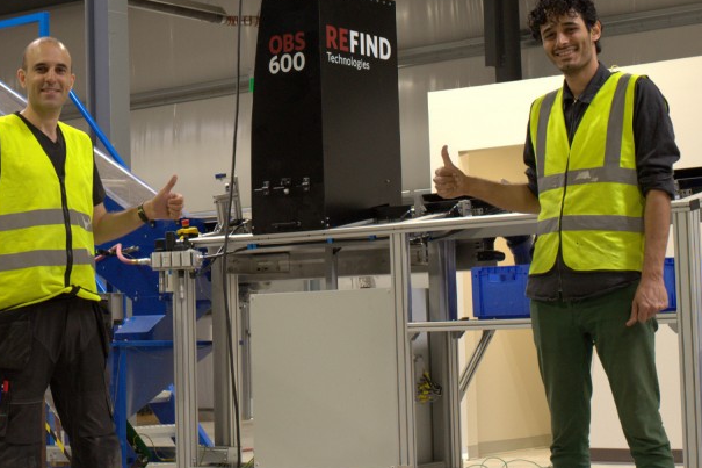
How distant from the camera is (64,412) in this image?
4.32 meters

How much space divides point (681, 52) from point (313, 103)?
29.2 ft

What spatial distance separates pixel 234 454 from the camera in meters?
6.29

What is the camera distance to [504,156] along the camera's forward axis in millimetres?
10323

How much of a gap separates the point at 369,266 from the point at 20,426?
91.9 inches

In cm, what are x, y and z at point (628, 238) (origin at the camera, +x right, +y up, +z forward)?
(82, -1, 413)

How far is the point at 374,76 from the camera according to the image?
6.26 meters

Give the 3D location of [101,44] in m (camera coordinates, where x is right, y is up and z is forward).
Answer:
(-1.78, 1.35, 9.77)

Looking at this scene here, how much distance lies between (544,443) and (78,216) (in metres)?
6.87

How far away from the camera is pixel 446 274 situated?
19.9ft

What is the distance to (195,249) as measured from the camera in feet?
20.5

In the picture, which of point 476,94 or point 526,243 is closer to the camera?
point 526,243

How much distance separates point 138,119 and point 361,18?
12459 mm

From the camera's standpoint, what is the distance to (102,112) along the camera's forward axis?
32.0 ft

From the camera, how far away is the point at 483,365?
998 cm

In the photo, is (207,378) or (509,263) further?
(207,378)

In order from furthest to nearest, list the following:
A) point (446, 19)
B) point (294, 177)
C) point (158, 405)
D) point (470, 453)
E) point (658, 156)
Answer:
point (446, 19)
point (470, 453)
point (158, 405)
point (294, 177)
point (658, 156)

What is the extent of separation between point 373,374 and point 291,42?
4.87 ft

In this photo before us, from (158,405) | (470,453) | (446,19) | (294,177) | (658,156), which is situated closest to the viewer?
(658,156)

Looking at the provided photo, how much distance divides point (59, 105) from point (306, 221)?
5.71 ft

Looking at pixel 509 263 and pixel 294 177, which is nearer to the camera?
pixel 294 177

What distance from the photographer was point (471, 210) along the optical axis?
5.75 meters

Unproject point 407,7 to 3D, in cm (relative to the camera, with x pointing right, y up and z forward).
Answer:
(65, 260, 1586)
